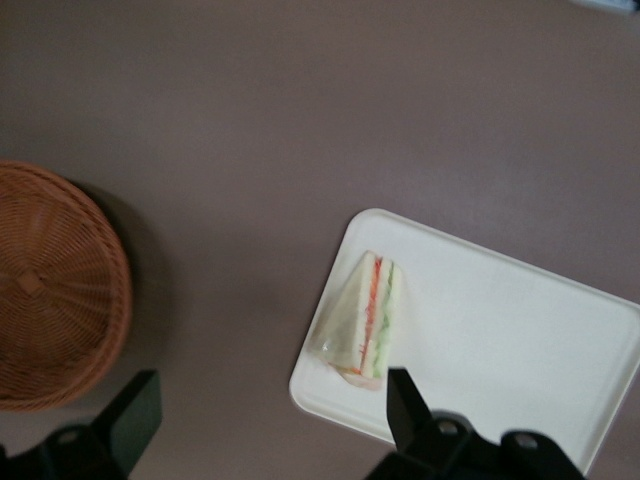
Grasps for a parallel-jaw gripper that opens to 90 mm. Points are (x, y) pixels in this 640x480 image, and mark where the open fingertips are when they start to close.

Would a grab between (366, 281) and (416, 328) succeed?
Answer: No

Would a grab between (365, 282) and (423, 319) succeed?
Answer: No

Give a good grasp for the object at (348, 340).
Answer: [[340, 315], [394, 356]]

